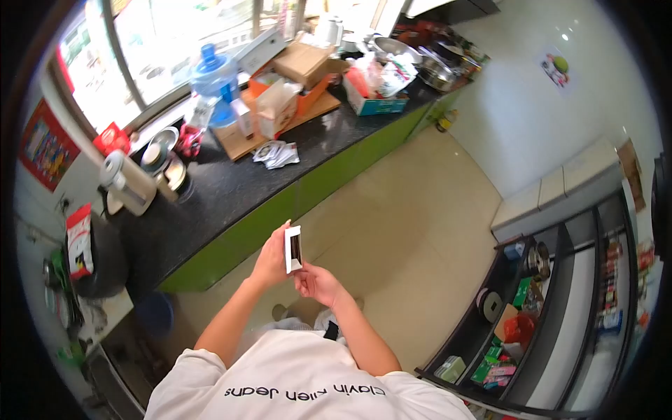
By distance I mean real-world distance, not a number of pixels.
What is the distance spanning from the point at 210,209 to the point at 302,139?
45.7 centimetres

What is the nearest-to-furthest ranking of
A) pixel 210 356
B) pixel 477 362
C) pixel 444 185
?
1. pixel 210 356
2. pixel 477 362
3. pixel 444 185

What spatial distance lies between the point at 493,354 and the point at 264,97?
1.761 m

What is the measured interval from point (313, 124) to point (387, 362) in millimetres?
919

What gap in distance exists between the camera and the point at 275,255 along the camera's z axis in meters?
0.435

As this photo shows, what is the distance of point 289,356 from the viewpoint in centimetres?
29.8

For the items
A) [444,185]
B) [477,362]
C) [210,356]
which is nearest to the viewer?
[210,356]

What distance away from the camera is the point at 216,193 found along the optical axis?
68.3cm

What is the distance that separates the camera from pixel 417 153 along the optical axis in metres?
2.006

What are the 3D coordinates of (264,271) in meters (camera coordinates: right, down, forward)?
(-0.162, 0.132, 0.418)

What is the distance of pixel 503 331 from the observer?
889 mm

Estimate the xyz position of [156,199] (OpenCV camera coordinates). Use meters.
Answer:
(-0.753, -0.036, 0.632)

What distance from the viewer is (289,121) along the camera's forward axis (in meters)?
0.805

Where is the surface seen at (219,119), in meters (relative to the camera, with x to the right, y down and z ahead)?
(-0.522, -0.379, 0.754)

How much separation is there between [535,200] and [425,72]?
1.592m

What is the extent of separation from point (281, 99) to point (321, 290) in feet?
2.103

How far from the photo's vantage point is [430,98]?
1419mm

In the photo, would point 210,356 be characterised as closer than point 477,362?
Yes

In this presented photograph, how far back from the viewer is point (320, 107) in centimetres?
90.8

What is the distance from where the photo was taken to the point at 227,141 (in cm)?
73.8

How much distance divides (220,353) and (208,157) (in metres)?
0.736

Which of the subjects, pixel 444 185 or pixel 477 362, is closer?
pixel 477 362
